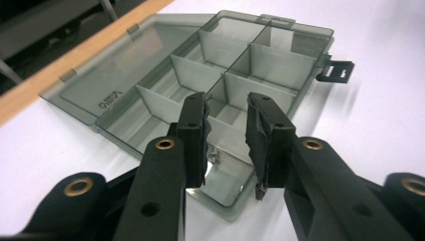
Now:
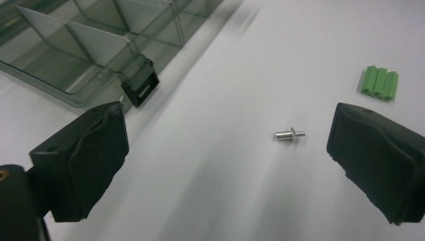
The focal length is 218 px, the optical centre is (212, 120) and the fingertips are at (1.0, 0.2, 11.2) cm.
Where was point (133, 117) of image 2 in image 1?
[253, 209]
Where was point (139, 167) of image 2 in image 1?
out of view
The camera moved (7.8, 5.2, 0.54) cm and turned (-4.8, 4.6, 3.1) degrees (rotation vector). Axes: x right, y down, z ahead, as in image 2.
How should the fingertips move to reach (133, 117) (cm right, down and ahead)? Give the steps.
Match in image 1: (253, 209)
Lens distortion: small
Corrected for the turn = (253, 209) rotated by (4.8, -4.6, -3.1) degrees = (238, 186)
Parallax in x = 238 − 133 = 105 px
Pixels from centre = 238 − 212 = 26 px
Depth = (focal length × move right − pixels from centre × move ahead) / parallax = (218 × 7.8 − 26 × 0.54) / 105 = (1700.4 − 14.04) / 105 = 1686.36 / 105 = 16.1 cm
Right of the camera = (x − centre x) × depth / focal length = (133 − 212) × 16.1 / 218 = -5.8 cm
Down from the camera = (y − centre y) × depth / focal length = (117 − 120) × 16.1 / 218 = -0.2 cm
From the fingertips = (right, down, depth) − fingertips = (-5.8, -0.2, 16.1) − (1.0, 0.2, 11.2) = (-6.8, -0.4, 4.9) cm
Between the fingers? no
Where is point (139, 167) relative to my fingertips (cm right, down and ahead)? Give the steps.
Match in image 1: out of view, so can't triangulate
Estimated depth ≈ 13.7 cm
Right of the camera = (x − centre x) × depth / focal length = (139 − 212) × 13.7 / 218 = -4.6 cm
Down from the camera = (y − centre y) × depth / focal length = (167 − 120) × 13.7 / 218 = 3.0 cm
From the fingertips = (right, down, depth) − fingertips = (-4.6, 3.0, 13.7) − (1.0, 0.2, 11.2) = (-5.6, 2.8, 2.5) cm
Between the fingers? no
